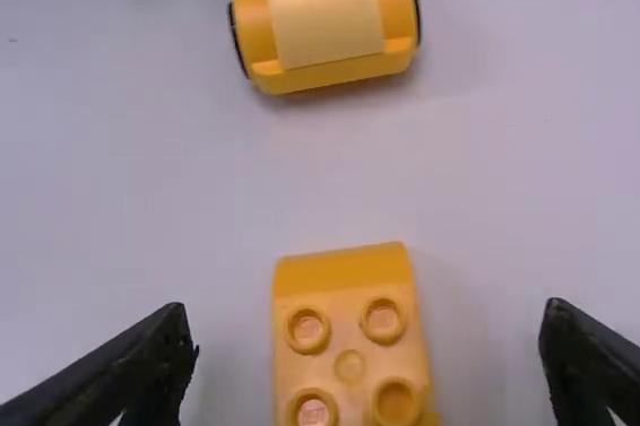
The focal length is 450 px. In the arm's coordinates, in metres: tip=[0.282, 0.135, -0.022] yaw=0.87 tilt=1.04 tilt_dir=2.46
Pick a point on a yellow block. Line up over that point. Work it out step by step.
Yellow block: pixel (351, 350)
Going straight down, the gripper lands at: (366, 326)
Error right in the picture ≈ -0.003 m
Error up in the picture ≈ -0.005 m
Picture right, in the arm's axes = (cos(yaw), sin(yaw)) = (cos(0.87), sin(0.87)) = (0.645, 0.764)
Picture up, in the arm's axes = (-sin(yaw), cos(yaw)) = (-0.764, 0.645)
Move = error right * picture right + error up * picture up = -0.003 * (0.645, 0.764) + (-0.005) * (-0.764, 0.645) = (0.002, -0.006) m
Goal = tip + move = (0.282, 0.135) + (0.002, -0.006) = (0.284, 0.129) m
Length of the move = sqrt(0.002^2 + (-0.006)^2) = 0.006 m
Lined up before the move (within 0.02 m)? 0.006 < 0.02, so yes
